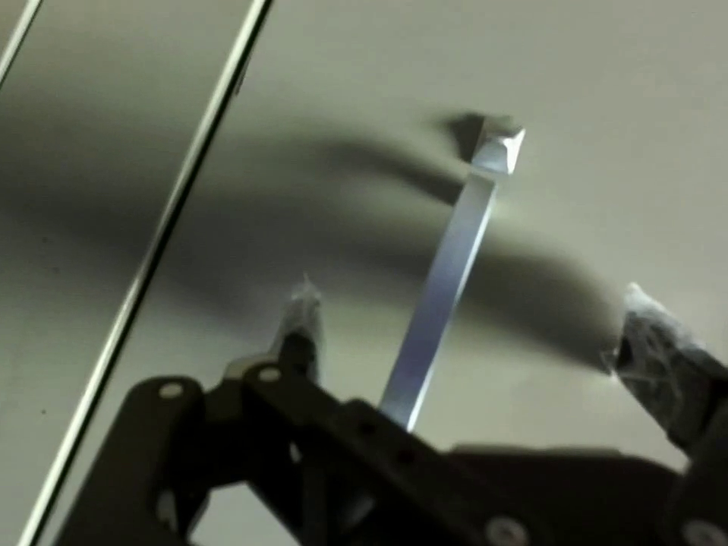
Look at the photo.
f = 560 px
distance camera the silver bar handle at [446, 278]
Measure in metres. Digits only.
0.171

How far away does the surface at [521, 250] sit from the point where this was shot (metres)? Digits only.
0.175

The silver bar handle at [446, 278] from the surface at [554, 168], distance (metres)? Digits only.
0.049

